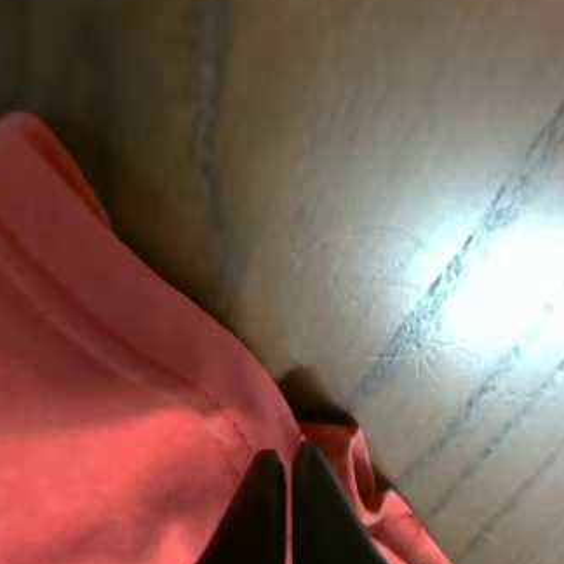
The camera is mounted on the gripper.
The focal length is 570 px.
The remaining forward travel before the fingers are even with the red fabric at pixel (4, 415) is 1.5 centimetres.
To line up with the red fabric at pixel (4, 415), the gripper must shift left.
